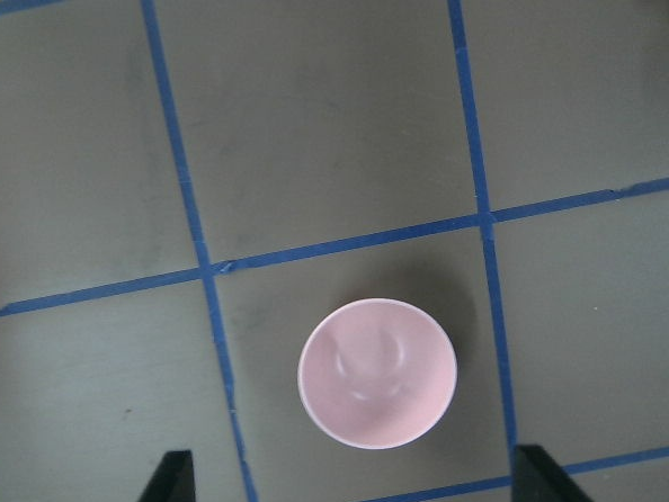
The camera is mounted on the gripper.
For alignment with the bowl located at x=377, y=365, is a rightward move of the end effector required? Write 1 for yes and 0 for no.
Answer:
1
how far ahead along the gripper direction is the bowl
Answer:
28.2 cm or so.
